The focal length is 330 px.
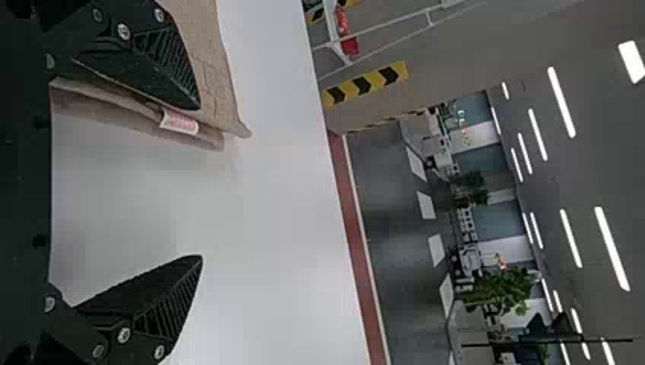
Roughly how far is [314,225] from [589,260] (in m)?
7.93

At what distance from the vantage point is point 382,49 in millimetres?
2041

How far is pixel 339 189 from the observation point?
9.334 feet

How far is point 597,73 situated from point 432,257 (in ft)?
12.49

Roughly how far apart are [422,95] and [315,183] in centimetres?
225.0

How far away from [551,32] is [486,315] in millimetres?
8339

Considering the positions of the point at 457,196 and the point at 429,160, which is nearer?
the point at 429,160

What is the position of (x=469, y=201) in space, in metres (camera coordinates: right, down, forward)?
(6.117, 0.879, 14.209)

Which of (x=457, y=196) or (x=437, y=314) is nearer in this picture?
(x=437, y=314)

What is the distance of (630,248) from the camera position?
4.42m

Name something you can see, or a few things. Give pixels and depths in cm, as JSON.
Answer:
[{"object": "label", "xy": [180, 120], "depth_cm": 21.0}]

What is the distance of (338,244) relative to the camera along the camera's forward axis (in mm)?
471

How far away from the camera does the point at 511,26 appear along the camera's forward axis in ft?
6.02

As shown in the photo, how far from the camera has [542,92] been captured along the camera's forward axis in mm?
6449

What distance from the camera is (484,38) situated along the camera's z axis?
189.5cm

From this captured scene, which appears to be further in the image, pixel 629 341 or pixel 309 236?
pixel 629 341

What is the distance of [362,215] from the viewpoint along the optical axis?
3258 mm

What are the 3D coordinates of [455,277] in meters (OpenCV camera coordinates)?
(3.411, 2.569, 8.760)
